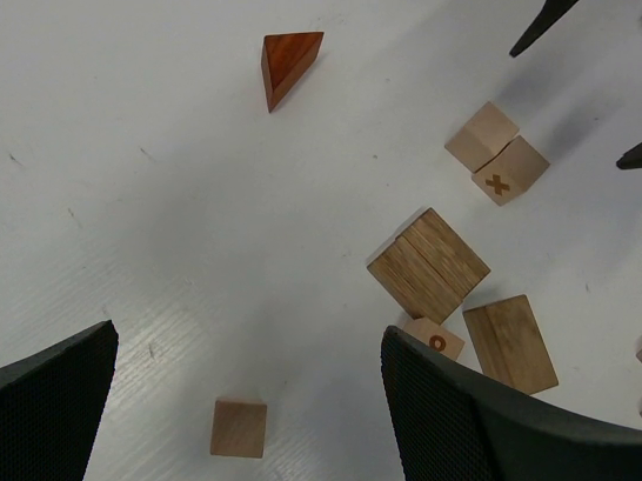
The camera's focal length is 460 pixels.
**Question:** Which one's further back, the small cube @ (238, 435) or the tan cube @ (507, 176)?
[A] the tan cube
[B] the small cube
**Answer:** A

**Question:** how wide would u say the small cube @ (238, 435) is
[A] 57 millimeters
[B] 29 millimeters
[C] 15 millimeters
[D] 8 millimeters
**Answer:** B

